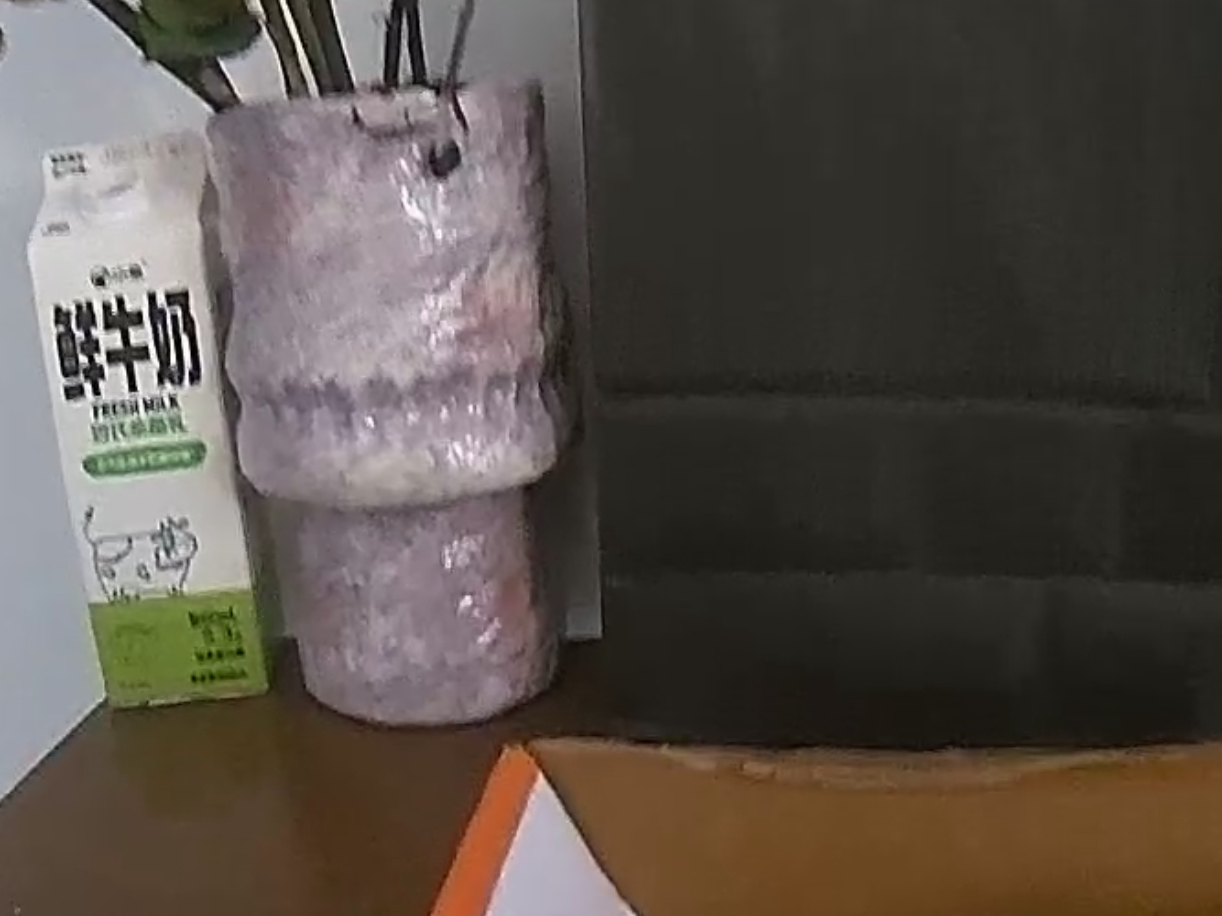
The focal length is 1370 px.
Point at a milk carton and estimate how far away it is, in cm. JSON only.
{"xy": [120, 250], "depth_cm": 50.6}
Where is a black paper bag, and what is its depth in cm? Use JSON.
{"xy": [955, 118], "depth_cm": 41.9}
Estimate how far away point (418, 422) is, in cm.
48.0
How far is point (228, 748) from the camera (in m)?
0.53
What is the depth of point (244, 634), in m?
0.56
